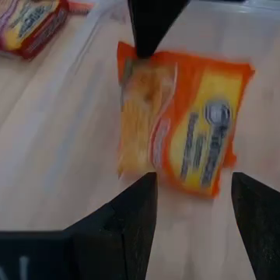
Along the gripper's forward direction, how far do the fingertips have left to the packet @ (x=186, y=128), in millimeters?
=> 103 mm in the pointing direction.
